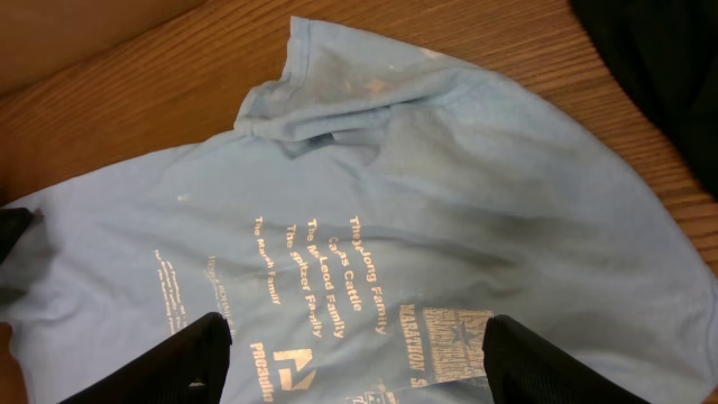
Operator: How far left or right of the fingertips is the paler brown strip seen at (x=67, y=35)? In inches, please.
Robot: left by 11.4 inches
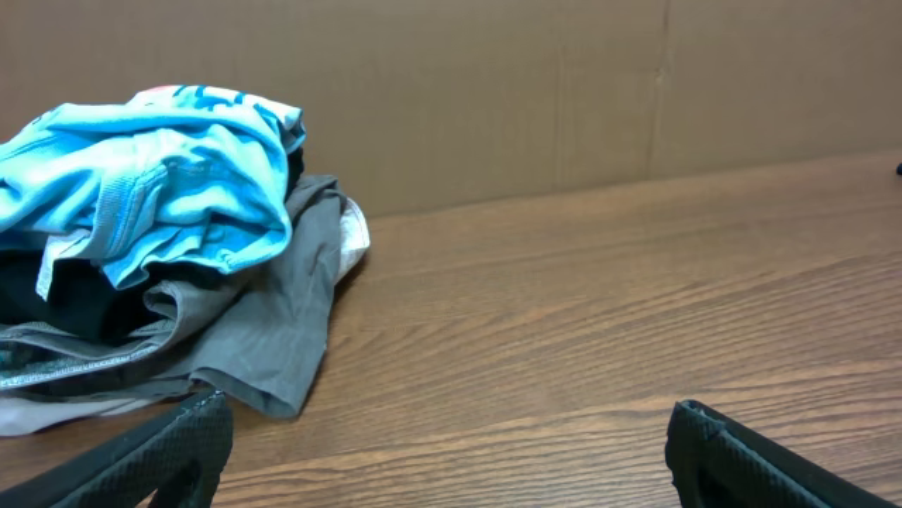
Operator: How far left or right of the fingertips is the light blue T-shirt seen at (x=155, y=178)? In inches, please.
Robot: left by 6.9 inches
